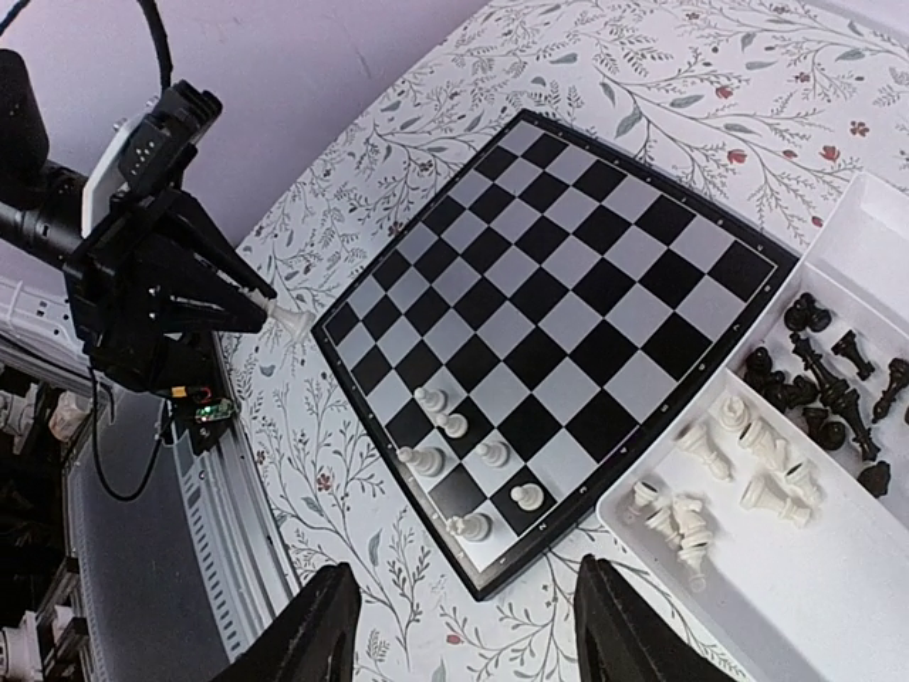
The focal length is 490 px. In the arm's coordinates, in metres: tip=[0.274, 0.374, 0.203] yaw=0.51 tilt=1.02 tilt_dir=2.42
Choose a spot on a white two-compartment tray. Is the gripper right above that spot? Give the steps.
White two-compartment tray: at (806, 604)
Going straight down, the gripper lands at: (627, 566)
Offset right in the picture ≈ 0.097 m
Offset up in the picture ≈ -0.039 m
Picture right, in the arm's axes = (cos(yaw), sin(yaw)) = (cos(0.51), sin(0.51)) = (0.873, 0.488)
Picture up, in the arm's axes = (-sin(yaw), cos(yaw)) = (-0.488, 0.873)
Move = offset right · picture right + offset up · picture up = 0.097 · (0.873, 0.488) + (-0.039) · (-0.488, 0.873) = (0.104, 0.013) m
Goal = tip + move = (0.274, 0.374) + (0.104, 0.013) = (0.378, 0.387) m
Length of the move = √(0.104² + 0.013²) = 0.105 m
Lined up (within 0.02 m)? 0.105 ≥ 0.02, so no
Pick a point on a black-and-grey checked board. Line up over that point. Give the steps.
Black-and-grey checked board: at (565, 290)
Going straight down, the gripper lands at: (627, 566)
Offset right in the picture ≈ -0.012 m
Offset up in the picture ≈ 0.175 m
Picture right, in the arm's axes = (cos(yaw), sin(yaw)) = (cos(0.51), sin(0.51)) = (0.873, 0.488)
Picture up, in the arm's axes = (-sin(yaw), cos(yaw)) = (-0.488, 0.873)
Move = offset right · picture right + offset up · picture up = -0.012 · (0.873, 0.488) + 0.175 · (-0.488, 0.873) = (-0.096, 0.147) m
Goal = tip + move = (0.274, 0.374) + (-0.096, 0.147) = (0.178, 0.521) m
Length of the move = √((-0.096)² + 0.147²) = 0.176 m
Lined up to begin with (within 0.02 m)? 0.176 ≥ 0.02, so no
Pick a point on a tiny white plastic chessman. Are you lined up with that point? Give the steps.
Tiny white plastic chessman: at (759, 496)
Going straight down, the gripper lands at: (627, 566)
Offset right in the picture ≈ 0.077 m
Offset up in the picture ≈ 0.025 m
Picture right, in the arm's axes = (cos(yaw), sin(yaw)) = (cos(0.51), sin(0.51)) = (0.873, 0.488)
Picture up, in the arm's axes = (-sin(yaw), cos(yaw)) = (-0.488, 0.873)
Move = offset right · picture right + offset up · picture up = 0.077 · (0.873, 0.488) + 0.025 · (-0.488, 0.873) = (0.055, 0.059) m
Goal = tip + move = (0.274, 0.374) + (0.055, 0.059) = (0.329, 0.433) m
Length of the move = √(0.055² + 0.059²) = 0.081 m
Lined up (within 0.02 m)? 0.081 ≥ 0.02, so no
